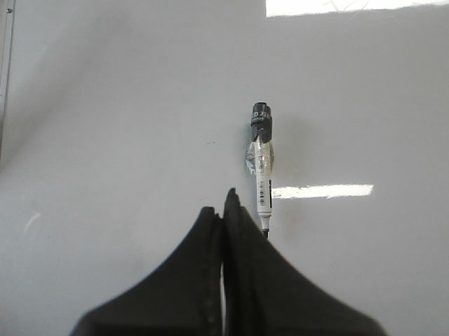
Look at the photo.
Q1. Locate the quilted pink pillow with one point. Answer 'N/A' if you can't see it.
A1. N/A

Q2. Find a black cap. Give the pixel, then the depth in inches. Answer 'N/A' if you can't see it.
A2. 262,124, 13.4 inches

